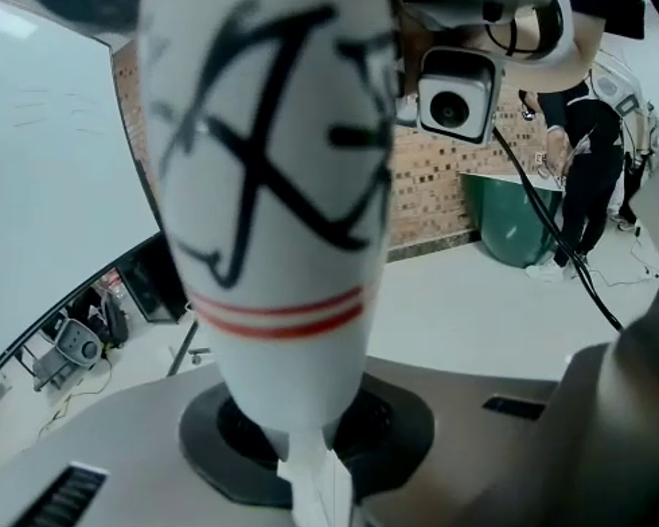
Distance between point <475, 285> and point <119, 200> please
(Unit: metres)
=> Straight line: 1.95 meters.
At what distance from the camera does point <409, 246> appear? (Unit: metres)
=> The depth is 1.70 meters.
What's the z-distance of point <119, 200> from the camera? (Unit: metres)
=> Maybe 0.45 meters.
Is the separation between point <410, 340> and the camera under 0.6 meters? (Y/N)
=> N
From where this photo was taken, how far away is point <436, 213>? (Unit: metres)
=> Maybe 1.59 meters.
